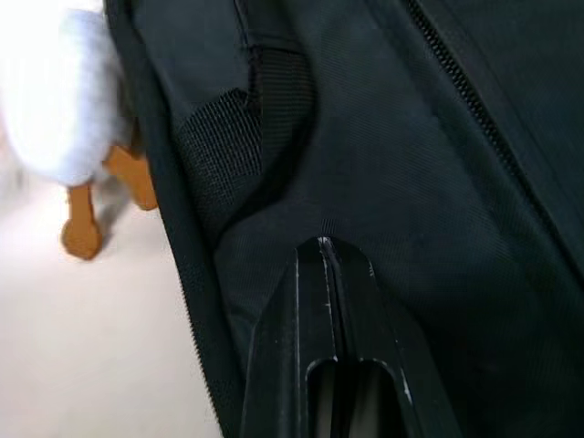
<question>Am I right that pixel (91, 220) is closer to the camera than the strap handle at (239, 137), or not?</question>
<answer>No</answer>
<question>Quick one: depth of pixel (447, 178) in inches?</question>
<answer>~4 in</answer>
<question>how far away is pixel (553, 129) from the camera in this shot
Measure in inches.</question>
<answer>~3 in</answer>
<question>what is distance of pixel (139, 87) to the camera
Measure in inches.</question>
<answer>~5 in</answer>
